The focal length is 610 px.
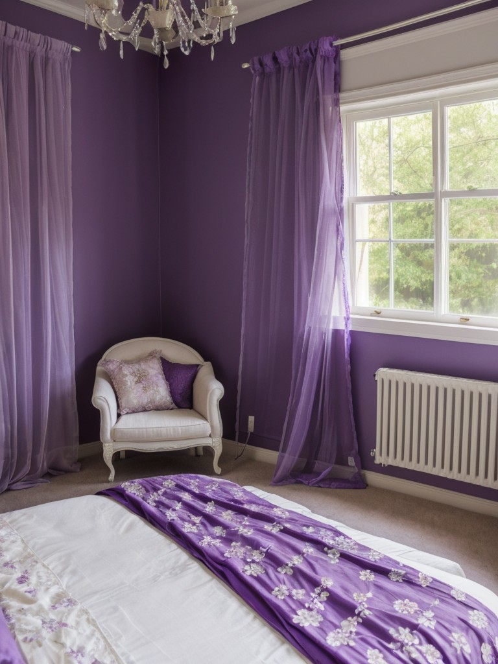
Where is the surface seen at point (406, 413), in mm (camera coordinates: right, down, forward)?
(896, 462, 3480)

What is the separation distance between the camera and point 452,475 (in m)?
3.34

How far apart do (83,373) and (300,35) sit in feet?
8.73

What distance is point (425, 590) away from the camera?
1.64 m

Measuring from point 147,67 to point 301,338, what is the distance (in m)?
2.41

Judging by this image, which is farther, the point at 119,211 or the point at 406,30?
the point at 119,211

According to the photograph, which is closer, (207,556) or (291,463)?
(207,556)

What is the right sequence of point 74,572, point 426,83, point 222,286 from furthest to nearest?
1. point 222,286
2. point 426,83
3. point 74,572

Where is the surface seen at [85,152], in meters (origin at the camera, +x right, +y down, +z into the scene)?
(-1.12, -1.24, 4.22)

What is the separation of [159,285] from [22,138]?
1533 millimetres

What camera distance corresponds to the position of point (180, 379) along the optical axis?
413 cm

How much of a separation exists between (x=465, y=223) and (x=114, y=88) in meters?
2.62

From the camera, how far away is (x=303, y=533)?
1.94 m

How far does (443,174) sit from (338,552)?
7.73ft

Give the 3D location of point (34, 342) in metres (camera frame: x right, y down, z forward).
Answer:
(-1.38, 0.07, 3.94)

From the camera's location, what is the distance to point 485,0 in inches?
119

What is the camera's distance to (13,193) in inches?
146

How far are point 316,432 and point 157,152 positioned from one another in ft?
8.14

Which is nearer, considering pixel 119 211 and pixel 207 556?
pixel 207 556

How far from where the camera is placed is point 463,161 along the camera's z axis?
3.36 metres

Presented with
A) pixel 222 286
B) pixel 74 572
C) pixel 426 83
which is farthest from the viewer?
pixel 222 286

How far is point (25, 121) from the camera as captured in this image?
3727 millimetres

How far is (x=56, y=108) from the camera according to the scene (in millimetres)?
3891
